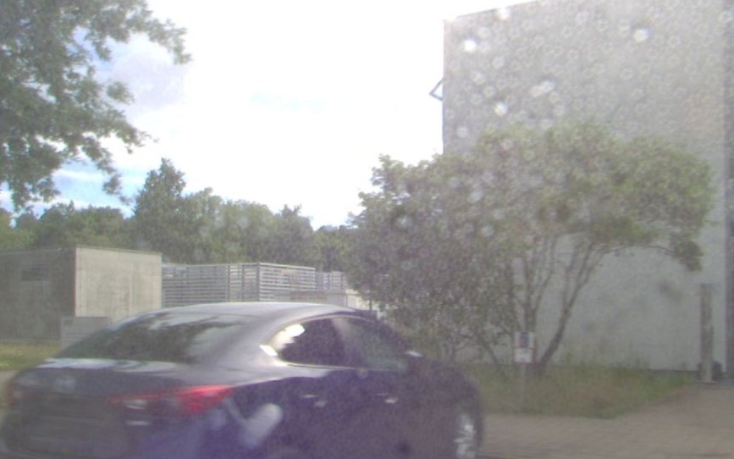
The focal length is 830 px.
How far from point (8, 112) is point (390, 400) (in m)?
7.33

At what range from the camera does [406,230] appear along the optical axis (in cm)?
1152

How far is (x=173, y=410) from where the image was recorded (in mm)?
4218

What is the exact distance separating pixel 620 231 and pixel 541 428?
2.57 m

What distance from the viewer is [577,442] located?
855 cm

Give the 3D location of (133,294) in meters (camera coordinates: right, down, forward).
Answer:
(-10.21, 2.73, 35.71)

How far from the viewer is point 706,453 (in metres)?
7.92

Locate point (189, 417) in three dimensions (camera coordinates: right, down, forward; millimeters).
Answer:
(-912, 925, 4162)

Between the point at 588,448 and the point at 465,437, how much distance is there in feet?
6.26

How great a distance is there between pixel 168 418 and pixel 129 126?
9329 mm

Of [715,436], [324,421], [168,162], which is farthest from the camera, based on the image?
[168,162]

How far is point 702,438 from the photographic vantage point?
8862 mm

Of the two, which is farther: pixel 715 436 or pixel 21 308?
pixel 21 308

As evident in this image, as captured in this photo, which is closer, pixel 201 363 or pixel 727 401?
pixel 201 363

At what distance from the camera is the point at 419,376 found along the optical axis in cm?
627

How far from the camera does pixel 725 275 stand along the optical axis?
645 inches

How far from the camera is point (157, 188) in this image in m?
62.9

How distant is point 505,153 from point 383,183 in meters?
2.48

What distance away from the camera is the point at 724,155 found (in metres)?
16.6

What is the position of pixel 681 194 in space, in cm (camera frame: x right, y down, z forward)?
(406, -42, 1101)

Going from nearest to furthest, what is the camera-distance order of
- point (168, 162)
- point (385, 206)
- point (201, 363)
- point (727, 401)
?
point (201, 363) → point (385, 206) → point (727, 401) → point (168, 162)

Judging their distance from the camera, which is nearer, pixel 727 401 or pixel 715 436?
pixel 715 436

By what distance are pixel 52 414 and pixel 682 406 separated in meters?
9.40
